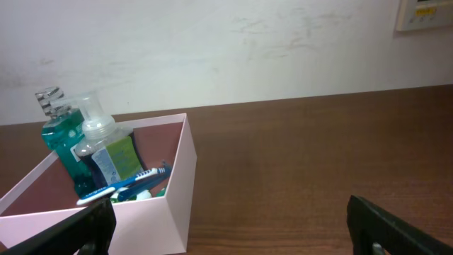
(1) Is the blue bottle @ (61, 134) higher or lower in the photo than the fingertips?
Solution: Higher.
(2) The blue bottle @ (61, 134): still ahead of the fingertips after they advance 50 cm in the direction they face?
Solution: Nope.
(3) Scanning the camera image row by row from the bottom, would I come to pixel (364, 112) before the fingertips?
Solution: Nope.
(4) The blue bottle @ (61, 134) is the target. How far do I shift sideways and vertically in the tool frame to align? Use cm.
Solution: left: 22.7 / down: 6.9
